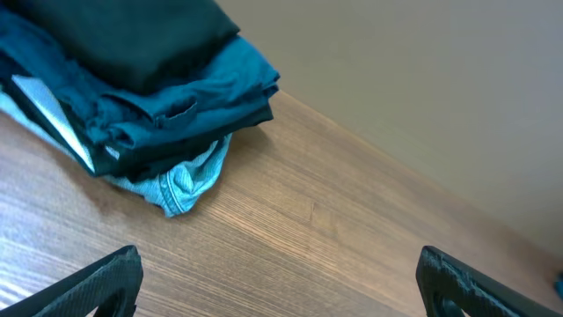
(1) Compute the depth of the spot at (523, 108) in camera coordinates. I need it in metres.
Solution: 0.536
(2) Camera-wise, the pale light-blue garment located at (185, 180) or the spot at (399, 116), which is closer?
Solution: pale light-blue garment located at (185, 180)
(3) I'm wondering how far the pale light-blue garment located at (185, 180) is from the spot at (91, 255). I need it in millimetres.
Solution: 88
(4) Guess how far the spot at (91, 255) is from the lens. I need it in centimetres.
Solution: 20.8
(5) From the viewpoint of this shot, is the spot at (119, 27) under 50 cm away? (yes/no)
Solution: yes
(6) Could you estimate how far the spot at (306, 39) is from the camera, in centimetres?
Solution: 53.9
